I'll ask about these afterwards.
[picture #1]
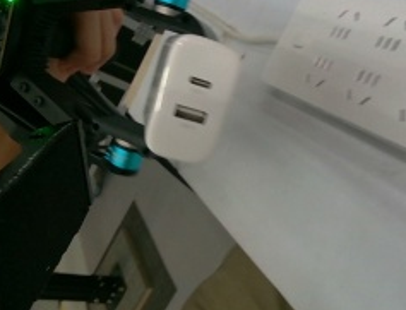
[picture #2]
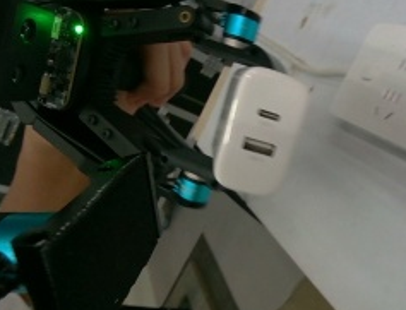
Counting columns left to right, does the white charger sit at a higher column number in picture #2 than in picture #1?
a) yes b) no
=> a) yes
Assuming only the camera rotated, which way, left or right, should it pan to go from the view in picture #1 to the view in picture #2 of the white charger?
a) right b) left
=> b) left
